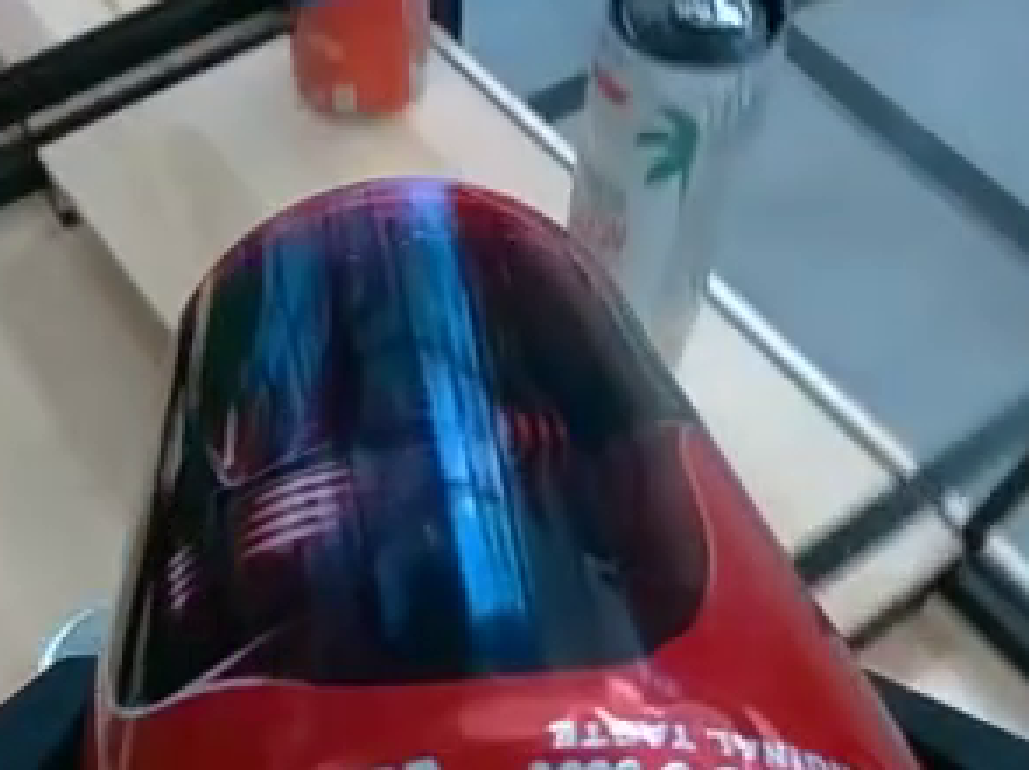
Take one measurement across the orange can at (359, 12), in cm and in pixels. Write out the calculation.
Real size: about 5.8 cm
Endpoints: (299, 12), (428, 12)
Size in the image = 428 - 299 = 129 px
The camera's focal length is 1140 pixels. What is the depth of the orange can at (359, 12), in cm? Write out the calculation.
Depth = focal length * real size / size in the image = 1140 * 5.8 / 129 = 51.3 cm
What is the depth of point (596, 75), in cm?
35.7
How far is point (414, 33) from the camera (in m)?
0.518
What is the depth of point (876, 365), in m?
1.560
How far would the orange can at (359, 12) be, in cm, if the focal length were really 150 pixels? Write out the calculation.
Depth = focal length * real size / size in the image = 150 * 5.8 / 129 = 6.7 cm
